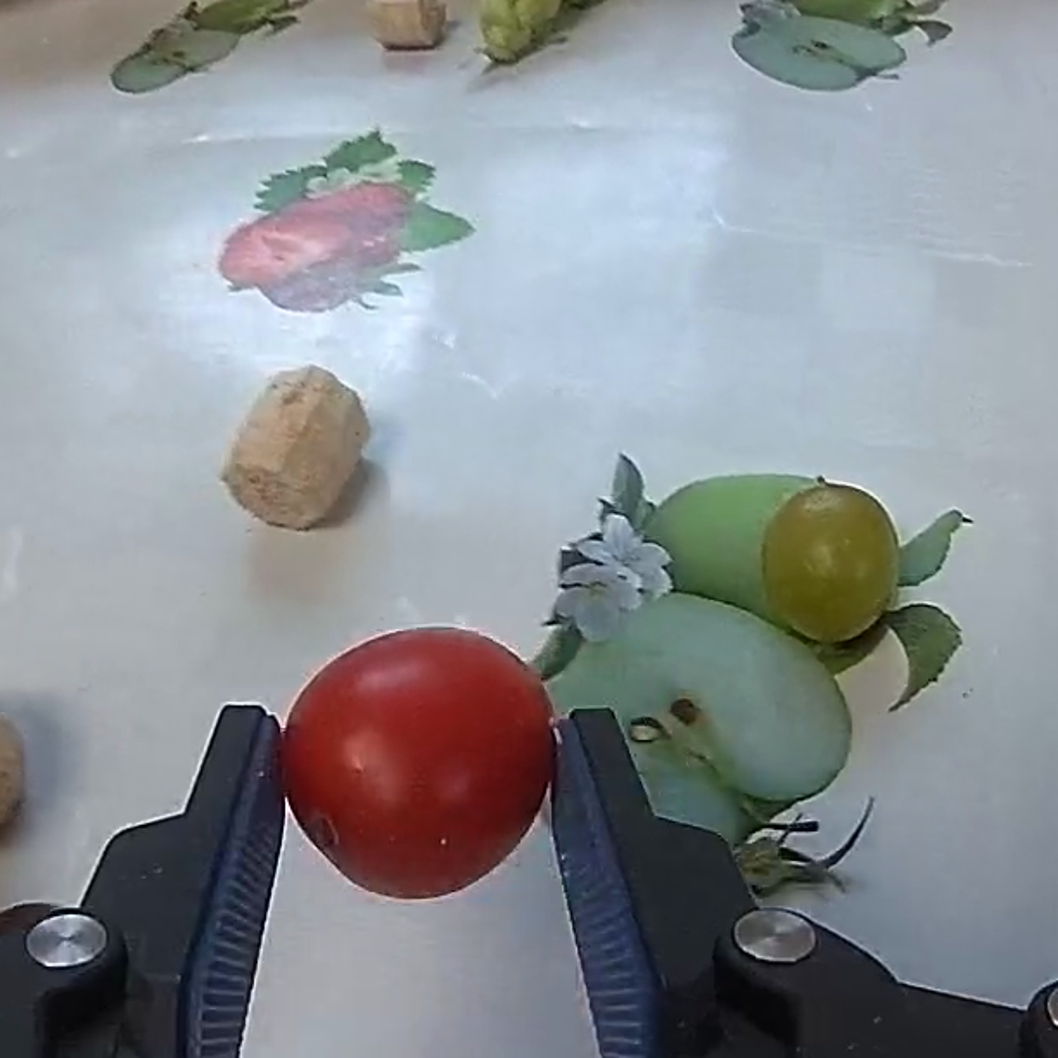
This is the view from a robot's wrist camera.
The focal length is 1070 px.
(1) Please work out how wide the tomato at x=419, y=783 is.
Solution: ~3.2 centimetres
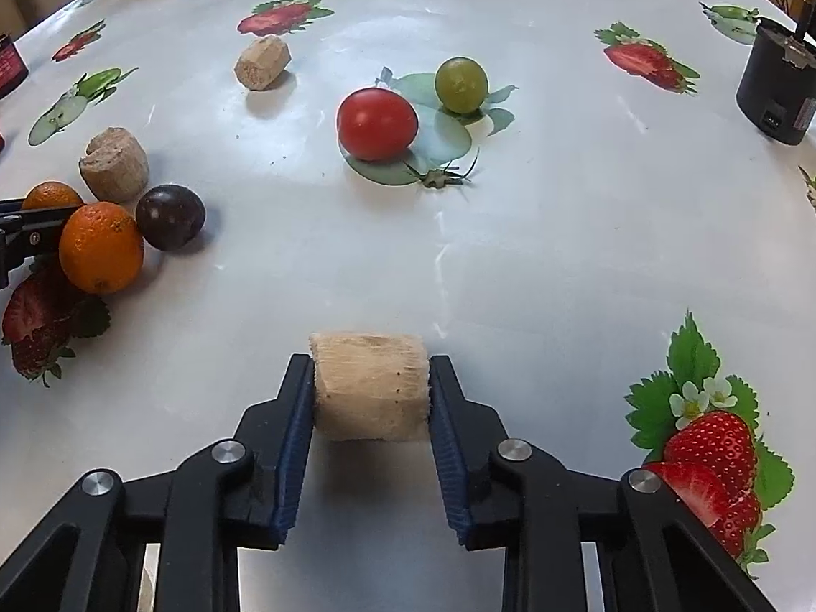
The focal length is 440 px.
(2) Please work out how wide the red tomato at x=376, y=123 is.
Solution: ~3.4 centimetres
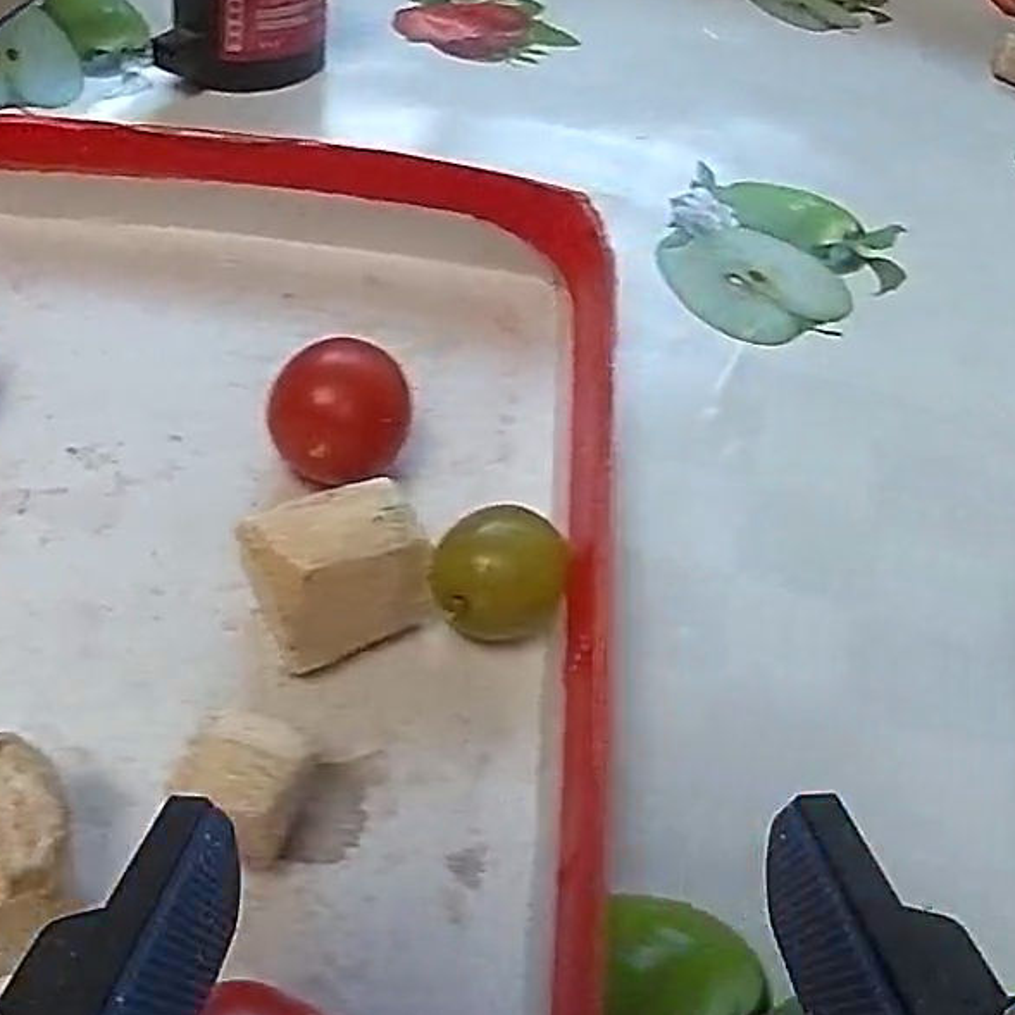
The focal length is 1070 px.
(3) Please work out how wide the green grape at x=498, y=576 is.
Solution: ~2.7 centimetres
